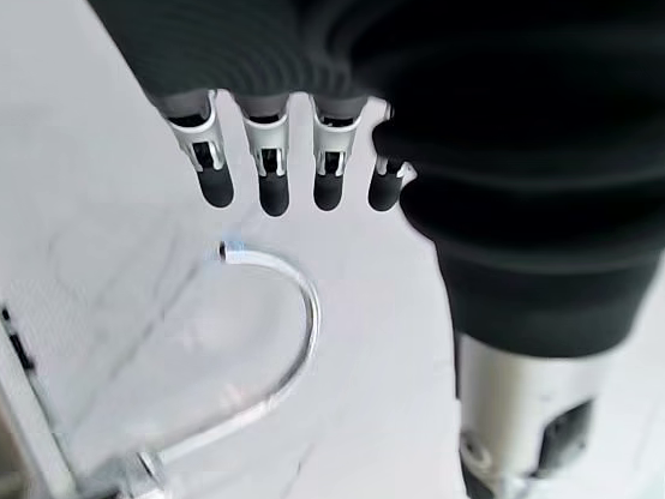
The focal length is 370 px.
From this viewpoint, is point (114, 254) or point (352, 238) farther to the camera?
point (352, 238)

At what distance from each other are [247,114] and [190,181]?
0.338m

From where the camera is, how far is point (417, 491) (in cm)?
67.8

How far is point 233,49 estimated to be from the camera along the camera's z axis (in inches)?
3.12

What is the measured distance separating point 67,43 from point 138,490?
0.451 meters

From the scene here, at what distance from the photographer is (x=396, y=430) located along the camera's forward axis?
638mm

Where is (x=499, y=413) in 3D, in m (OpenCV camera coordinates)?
(0.031, 0.031, 0.067)

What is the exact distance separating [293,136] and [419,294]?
32.8 centimetres

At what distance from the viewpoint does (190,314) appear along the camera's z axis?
458 mm

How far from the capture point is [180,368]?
456 millimetres

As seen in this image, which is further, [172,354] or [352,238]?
[352,238]

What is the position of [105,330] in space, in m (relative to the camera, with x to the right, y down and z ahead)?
(-0.260, 0.093, 0.409)

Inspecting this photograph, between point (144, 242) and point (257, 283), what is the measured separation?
146mm

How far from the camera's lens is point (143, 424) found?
43.6cm

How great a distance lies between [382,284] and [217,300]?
0.845 ft

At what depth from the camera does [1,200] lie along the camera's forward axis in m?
0.374

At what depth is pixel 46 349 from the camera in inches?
14.88

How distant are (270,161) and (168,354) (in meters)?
0.372

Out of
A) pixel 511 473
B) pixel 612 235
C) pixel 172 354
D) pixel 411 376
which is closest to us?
pixel 612 235

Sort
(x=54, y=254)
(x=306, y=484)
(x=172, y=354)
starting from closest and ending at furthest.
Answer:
1. (x=54, y=254)
2. (x=172, y=354)
3. (x=306, y=484)

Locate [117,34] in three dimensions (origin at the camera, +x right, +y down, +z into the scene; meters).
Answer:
(-0.044, -0.044, 0.078)

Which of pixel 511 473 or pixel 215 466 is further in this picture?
pixel 215 466

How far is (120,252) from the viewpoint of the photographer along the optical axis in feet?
1.374
